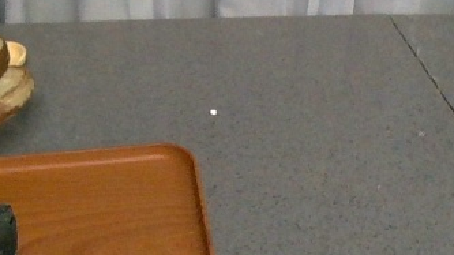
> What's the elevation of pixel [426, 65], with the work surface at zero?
0.0 cm.
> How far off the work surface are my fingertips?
23.6 cm.
